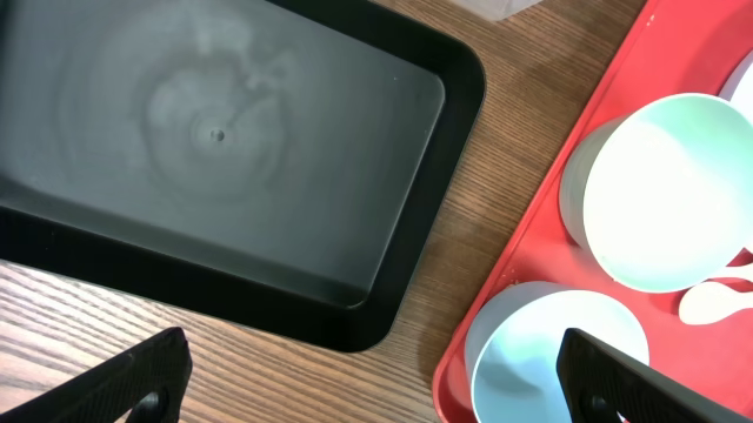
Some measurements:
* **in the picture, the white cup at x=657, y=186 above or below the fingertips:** Above.
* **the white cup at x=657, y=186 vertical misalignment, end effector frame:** 1.1 inches down.
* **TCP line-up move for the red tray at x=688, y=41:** 8.3 inches right / 2.5 inches up.
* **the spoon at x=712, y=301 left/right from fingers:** 10.1 inches right.
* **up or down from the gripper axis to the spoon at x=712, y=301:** Down.
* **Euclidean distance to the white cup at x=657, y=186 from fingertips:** 10.5 inches.
